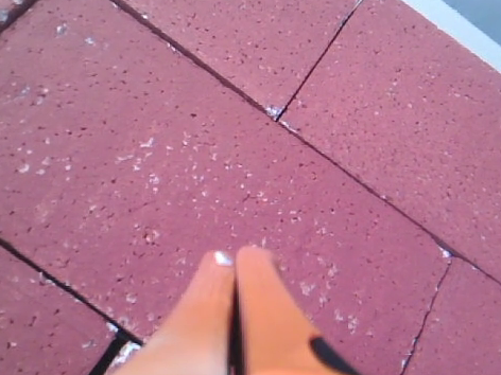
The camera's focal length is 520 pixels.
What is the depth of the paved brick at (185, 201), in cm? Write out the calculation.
Real size ≈ 11.4 cm
Endpoints: (106, 311), (254, 108)
Size in pixels = √((254 - 106)² + (311 - 108)²) = 251 px
Distance = focal length × real size / size in pixels = 520 × 11.4 / 251 = 23.6 cm
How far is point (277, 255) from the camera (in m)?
0.236
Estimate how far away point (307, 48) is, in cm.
27.6
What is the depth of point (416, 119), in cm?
28.2
